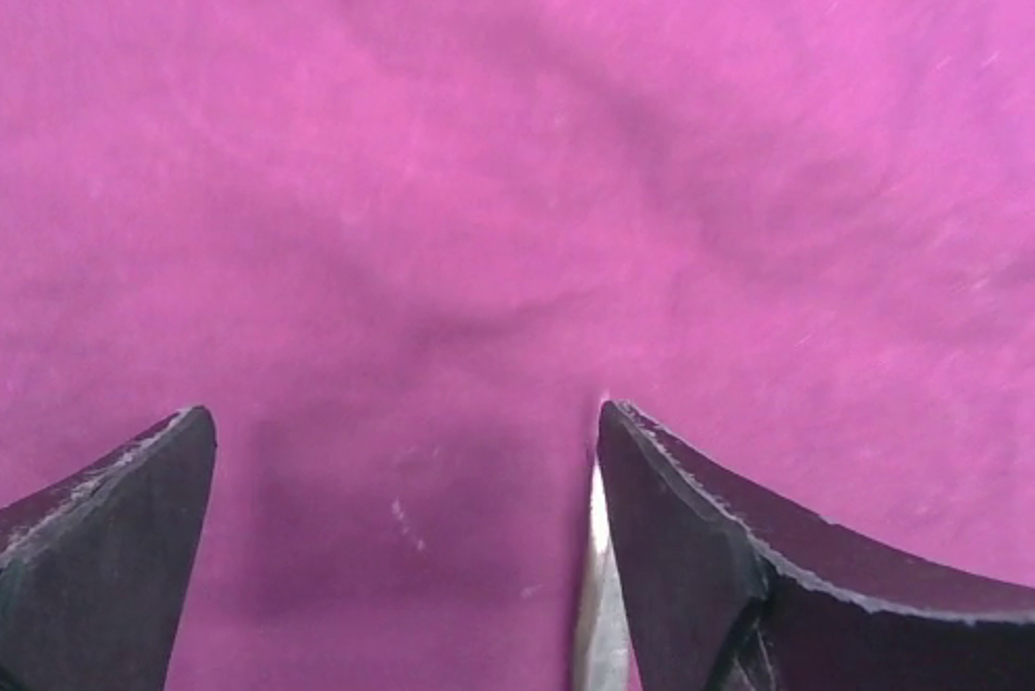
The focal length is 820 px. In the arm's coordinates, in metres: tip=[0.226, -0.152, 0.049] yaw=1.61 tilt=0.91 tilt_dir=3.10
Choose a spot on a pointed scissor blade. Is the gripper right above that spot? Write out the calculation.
Pointed scissor blade: at (602, 631)
Spot straight below the gripper: (396, 407)
Gap right in the image: about 0.047 m
Gap up in the image: about -0.051 m
Image right, in the arm's axes = (cos(yaw), sin(yaw)) = (cos(1.61), sin(1.61)) = (-0.039, 0.999)
Image up, in the arm's axes = (-sin(yaw), cos(yaw)) = (-0.999, -0.039)
Move = gap right * image right + gap up * image up = 0.047 * (-0.039, 0.999) + (-0.051) * (-0.999, -0.039) = (0.049, 0.049) m
Target = tip + move = (0.226, -0.152) + (0.049, 0.049) = (0.275, -0.103) m
Distance to move = sqrt(0.049^2 + 0.049^2) = 0.069 m
Lined up (within 0.02 m)? 0.069 >= 0.02, so no
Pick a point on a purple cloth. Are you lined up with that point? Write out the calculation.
Purple cloth: at (384, 120)
Spot straight below the gripper: (396, 407)
Gap right in the image: about -0.003 m
Gap up in the image: about 0.065 m
Image right, in the arm's axes = (cos(yaw), sin(yaw)) = (cos(1.61), sin(1.61)) = (-0.039, 0.999)
Image up, in the arm's axes = (-sin(yaw), cos(yaw)) = (-0.999, -0.039)
Move = gap right * image right + gap up * image up = -0.003 * (-0.039, 0.999) + 0.065 * (-0.999, -0.039) = (-0.065, -0.006) m
Target = tip + move = (0.226, -0.152) + (-0.065, -0.006) = (0.161, -0.158) m
Distance to move = sqrt((-0.065)^2 + (-0.006)^2) = 0.065 m
Lined up (within 0.02 m)? 0.065 >= 0.02, so no
